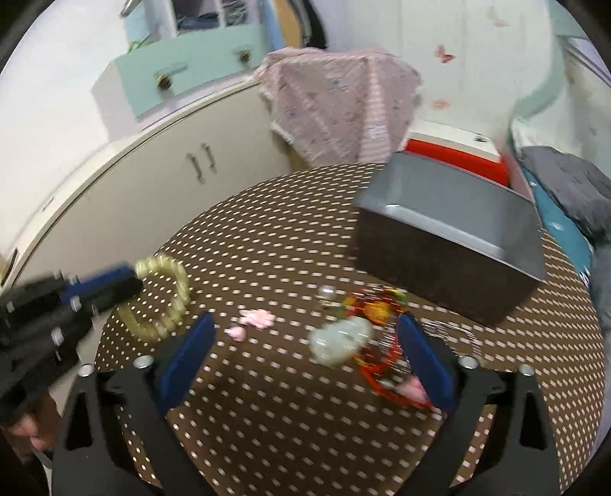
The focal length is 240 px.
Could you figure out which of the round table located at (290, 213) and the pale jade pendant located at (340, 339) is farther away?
the round table

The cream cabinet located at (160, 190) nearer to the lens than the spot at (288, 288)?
no

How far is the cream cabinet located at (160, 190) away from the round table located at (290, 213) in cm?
56.8 cm

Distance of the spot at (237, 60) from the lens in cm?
73.2 cm

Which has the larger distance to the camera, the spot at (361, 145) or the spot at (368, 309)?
the spot at (361, 145)

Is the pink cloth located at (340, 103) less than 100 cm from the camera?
yes

